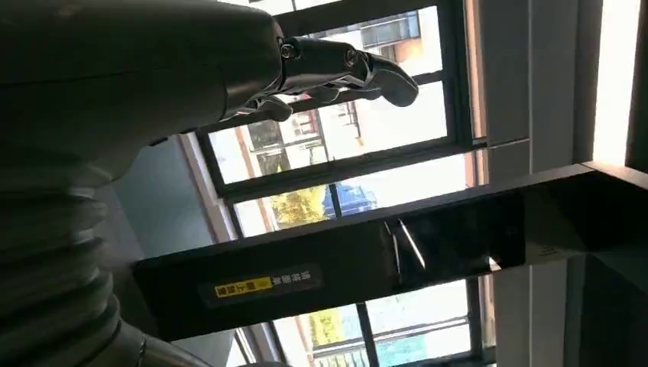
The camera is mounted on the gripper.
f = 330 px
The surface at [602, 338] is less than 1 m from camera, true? Nope.
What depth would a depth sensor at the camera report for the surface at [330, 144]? 2.1 m.
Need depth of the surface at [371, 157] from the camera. 2.1 m.
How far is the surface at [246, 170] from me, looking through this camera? 2.2 m.
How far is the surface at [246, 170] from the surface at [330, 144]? 0.6 m.
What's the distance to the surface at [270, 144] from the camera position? 2.1 m.
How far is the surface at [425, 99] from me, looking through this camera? 2.0 m.
